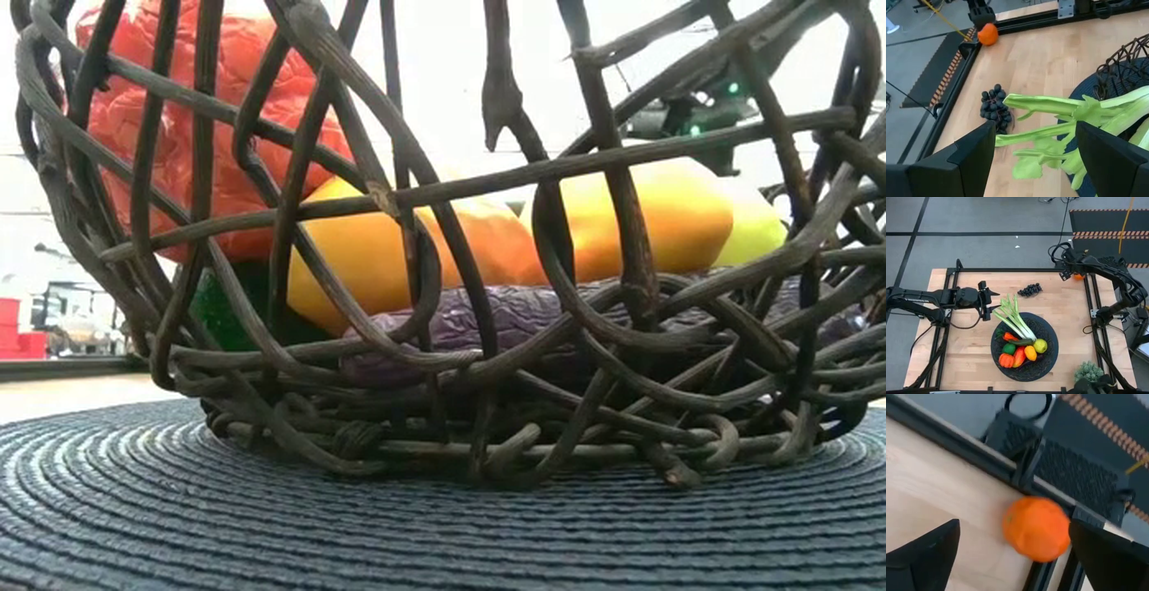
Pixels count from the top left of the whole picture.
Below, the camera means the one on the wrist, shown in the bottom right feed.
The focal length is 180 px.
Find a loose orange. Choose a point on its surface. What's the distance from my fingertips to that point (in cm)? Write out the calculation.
Where the fingertips would meet: at (1013, 524), depth ≈ 10.9 cm
Loose orange: at (1036, 529), depth ≈ 18.4 cm
Forward = object depth - fingertip depth = 18.4 - 10.9 = 7.5 cm
Right of the fingertips ≈ 3.1 cm
Down from the fingertips ≈ 1.7 cm
Straight-line distance = √(forward² + right² + down²) = √(7.5² + 3.1² + 1.7²) = 8.3 cm
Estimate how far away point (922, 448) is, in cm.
20.3
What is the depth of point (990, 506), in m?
0.226
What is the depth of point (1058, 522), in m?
0.191
